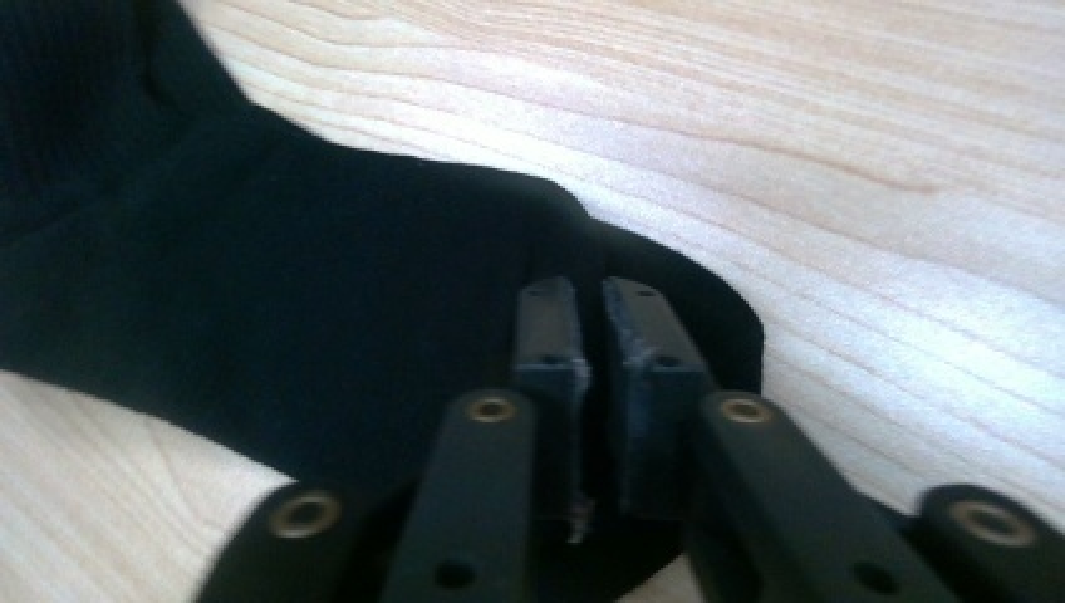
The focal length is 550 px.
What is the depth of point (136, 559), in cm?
12.8
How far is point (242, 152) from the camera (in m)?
0.154
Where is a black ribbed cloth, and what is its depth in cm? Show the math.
Pixel: (264, 280)
Endpoints: (276, 468), (393, 157)
Size in pixels = √((393 − 276)² + (468 − 157)²) = 332 px
Physical size ≈ 7.9 cm
Distance = focal length × physical size ÷ size in pixels = 550 × 7.9 ÷ 332 = 13.1 cm
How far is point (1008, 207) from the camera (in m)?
0.115
